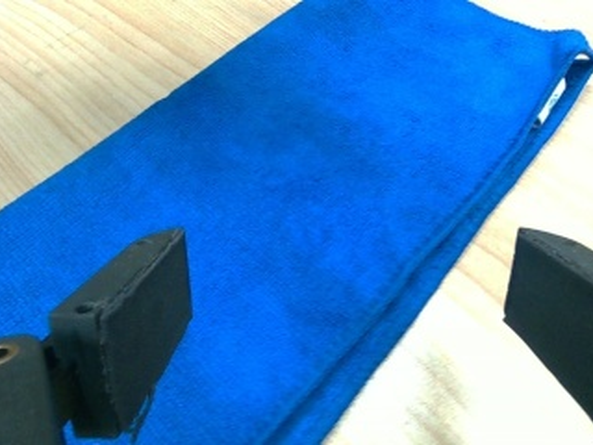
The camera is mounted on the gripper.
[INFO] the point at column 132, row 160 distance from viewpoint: 18 cm
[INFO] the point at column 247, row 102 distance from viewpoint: 20 cm
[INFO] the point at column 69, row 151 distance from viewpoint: 20 cm
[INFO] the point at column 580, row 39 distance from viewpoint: 18 cm
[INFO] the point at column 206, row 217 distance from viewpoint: 17 cm
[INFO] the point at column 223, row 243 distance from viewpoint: 16 cm
